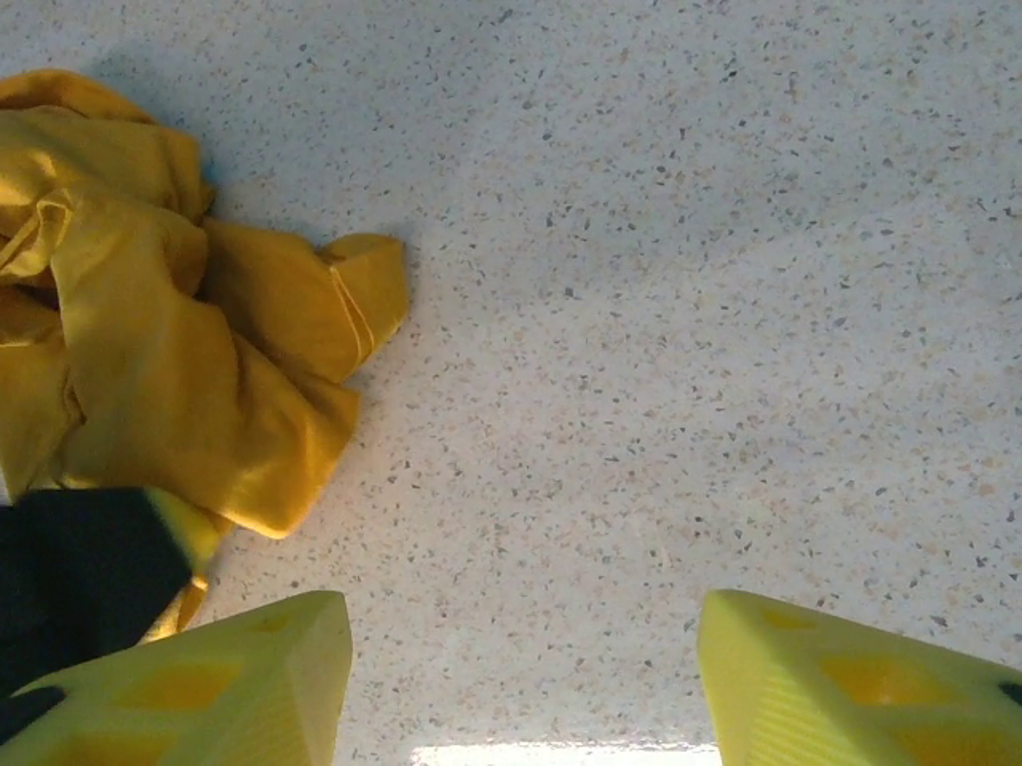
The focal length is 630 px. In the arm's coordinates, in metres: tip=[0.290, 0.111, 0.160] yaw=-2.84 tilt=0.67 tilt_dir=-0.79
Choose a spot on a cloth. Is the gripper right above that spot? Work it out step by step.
Cloth: pixel (182, 347)
Spot straight below the gripper: (659, 527)
Offset right in the picture ≈ -0.169 m
Offset up in the picture ≈ 0.070 m
Picture right, in the arm's axes = (cos(yaw), sin(yaw)) = (cos(-2.84), sin(-2.84)) = (-0.955, -0.297)
Picture up, in the arm's axes = (-sin(yaw), cos(yaw)) = (0.297, -0.955)
Move = offset right * picture right + offset up * picture up = -0.169 * (-0.955, -0.297) + 0.070 * (0.297, -0.955) = (0.182, -0.017) m
New position = tip + move = (0.290, 0.111) + (0.182, -0.017) = (0.472, 0.094) m
Length of the move = sqrt(0.182^2 + (-0.017)^2) = 0.183 m
Lined up (within 0.02 m)? 0.183 >= 0.02, so no
